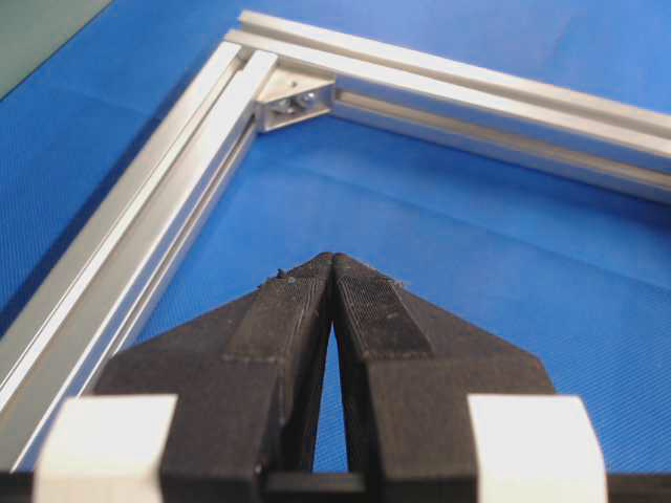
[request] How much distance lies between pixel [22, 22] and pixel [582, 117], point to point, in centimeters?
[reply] about 28.3 cm
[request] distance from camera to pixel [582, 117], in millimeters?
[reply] about 296 mm
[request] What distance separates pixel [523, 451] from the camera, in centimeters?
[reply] about 6.3 cm
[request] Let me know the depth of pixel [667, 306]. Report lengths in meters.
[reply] about 0.270 m
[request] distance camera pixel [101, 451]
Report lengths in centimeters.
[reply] about 6.4 cm
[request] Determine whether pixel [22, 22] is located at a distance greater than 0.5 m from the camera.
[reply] no
